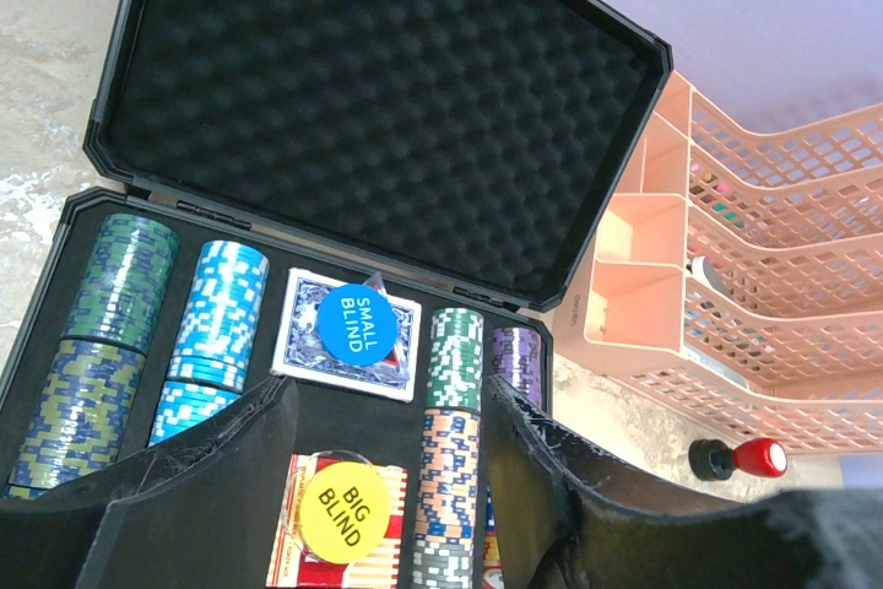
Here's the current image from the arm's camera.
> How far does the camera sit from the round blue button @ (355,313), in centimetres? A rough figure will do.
~31 cm
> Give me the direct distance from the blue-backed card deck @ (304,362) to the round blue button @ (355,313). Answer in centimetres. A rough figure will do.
~4 cm
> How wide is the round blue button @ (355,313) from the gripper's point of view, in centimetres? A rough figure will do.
~5 cm
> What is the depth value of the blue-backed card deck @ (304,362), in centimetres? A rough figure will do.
~30 cm
